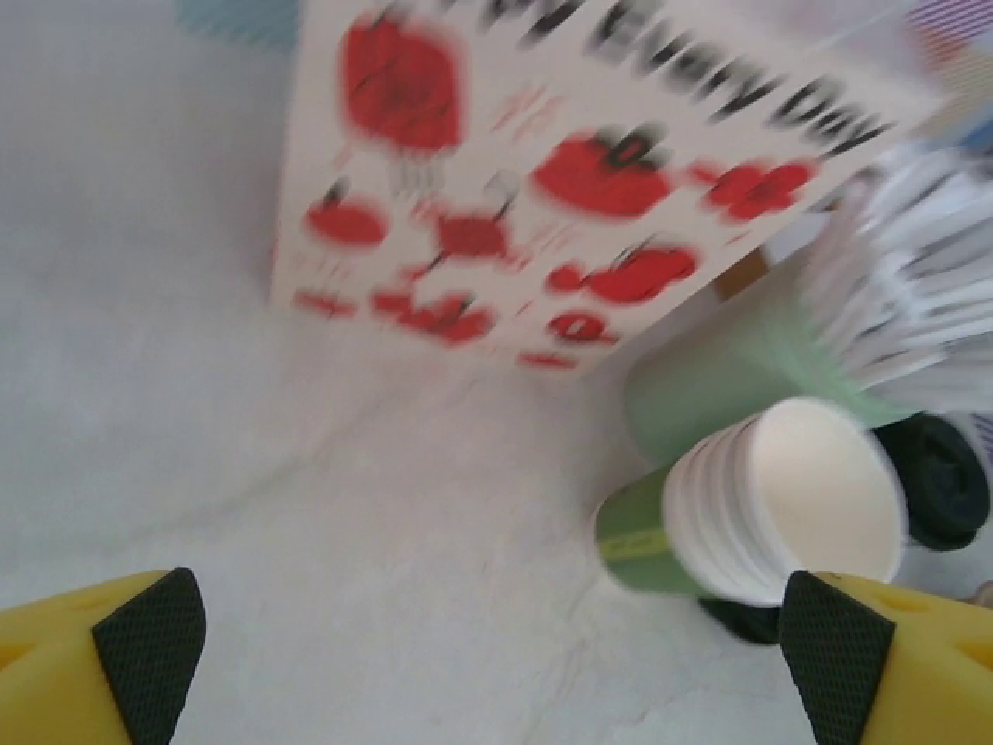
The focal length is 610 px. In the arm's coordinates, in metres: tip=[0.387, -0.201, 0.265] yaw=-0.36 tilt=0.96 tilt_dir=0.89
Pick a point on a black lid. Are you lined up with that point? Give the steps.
Black lid: pixel (939, 469)
Spot straight below the gripper: (281, 642)
Gap right in the image ~ 0.342 m
Gap up in the image ~ 0.091 m
Image right, in the arm's axes = (cos(yaw), sin(yaw)) = (cos(-0.36), sin(-0.36)) = (0.936, -0.352)
Image up, in the arm's axes = (-sin(yaw), cos(yaw)) = (0.352, 0.936)
Move = gap right * image right + gap up * image up = 0.342 * (0.936, -0.352) + 0.091 * (0.352, 0.936) = (0.352, -0.035) m
Goal = tip + move = (0.387, -0.201) + (0.352, -0.035) = (0.739, -0.236) m
Distance to move = sqrt(0.352**2 + (-0.035)**2) = 0.354 m
Lined up (within 0.02 m)? 0.354 >= 0.02, so no
